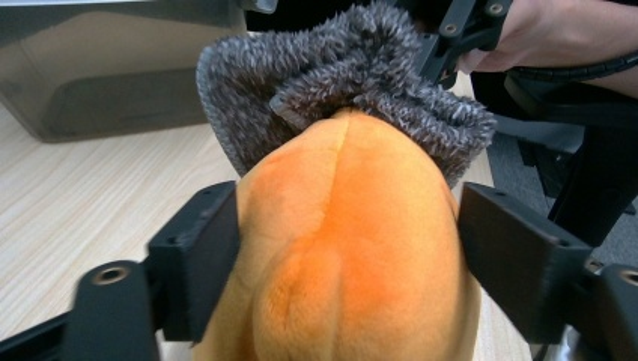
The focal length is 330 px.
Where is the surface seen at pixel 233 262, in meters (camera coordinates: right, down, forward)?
(-0.022, 0.022, 0.088)

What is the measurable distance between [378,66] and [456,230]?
6.4cm

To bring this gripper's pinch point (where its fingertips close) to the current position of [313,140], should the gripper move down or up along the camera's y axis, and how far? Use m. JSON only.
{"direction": "up", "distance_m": 0.019}

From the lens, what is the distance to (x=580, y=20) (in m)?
0.220

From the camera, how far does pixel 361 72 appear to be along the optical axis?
12.1cm

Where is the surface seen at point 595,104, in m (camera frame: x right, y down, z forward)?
(0.250, -0.068, 0.291)

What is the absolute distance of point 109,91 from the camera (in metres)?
0.271

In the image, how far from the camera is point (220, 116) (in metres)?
0.138

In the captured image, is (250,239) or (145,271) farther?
(250,239)

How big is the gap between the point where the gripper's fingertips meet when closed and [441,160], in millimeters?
42

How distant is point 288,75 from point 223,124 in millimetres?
36

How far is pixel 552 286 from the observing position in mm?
66

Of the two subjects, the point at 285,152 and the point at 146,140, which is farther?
the point at 146,140

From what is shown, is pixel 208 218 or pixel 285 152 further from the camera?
pixel 285 152

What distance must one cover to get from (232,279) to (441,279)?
53 millimetres

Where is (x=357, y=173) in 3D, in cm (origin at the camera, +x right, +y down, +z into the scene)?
(1.1, -0.2, 8.8)

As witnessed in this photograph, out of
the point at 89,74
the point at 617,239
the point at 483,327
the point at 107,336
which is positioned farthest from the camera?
the point at 617,239

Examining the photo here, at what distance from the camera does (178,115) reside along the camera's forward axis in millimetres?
309

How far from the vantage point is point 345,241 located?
7.9cm

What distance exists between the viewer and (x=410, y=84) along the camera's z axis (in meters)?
0.120

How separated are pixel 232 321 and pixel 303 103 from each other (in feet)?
0.264

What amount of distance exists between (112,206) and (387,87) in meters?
0.227

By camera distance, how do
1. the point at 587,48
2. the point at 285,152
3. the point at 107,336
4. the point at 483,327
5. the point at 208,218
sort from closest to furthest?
the point at 107,336, the point at 208,218, the point at 285,152, the point at 483,327, the point at 587,48

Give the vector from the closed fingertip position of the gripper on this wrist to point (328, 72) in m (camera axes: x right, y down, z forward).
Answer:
(-0.006, -0.047, 0.009)

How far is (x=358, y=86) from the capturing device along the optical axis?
0.399ft

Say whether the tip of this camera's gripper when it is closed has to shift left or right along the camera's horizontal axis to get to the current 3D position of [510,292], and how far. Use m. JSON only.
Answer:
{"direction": "right", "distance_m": 0.034}

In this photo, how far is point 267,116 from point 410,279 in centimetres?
9.1
